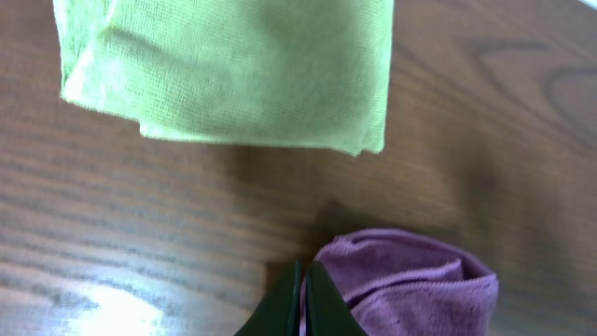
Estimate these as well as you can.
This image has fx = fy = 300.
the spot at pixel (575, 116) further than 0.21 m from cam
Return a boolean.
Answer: true
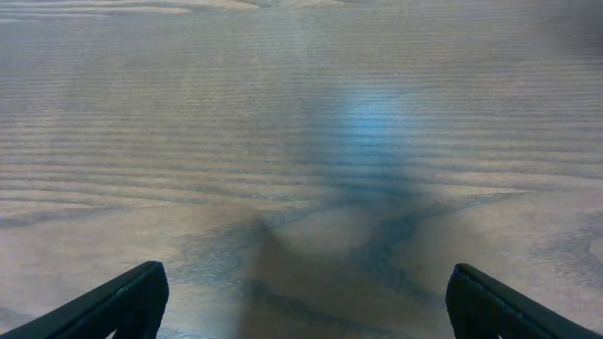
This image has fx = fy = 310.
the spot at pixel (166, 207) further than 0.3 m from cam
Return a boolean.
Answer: false
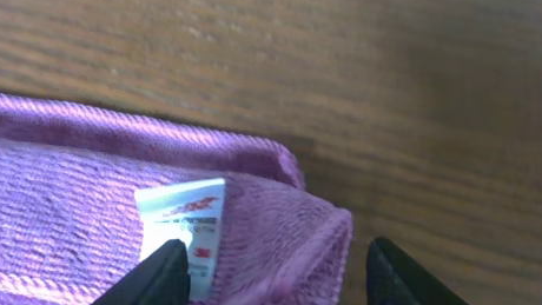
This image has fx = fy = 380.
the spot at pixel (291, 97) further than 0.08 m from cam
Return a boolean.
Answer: true
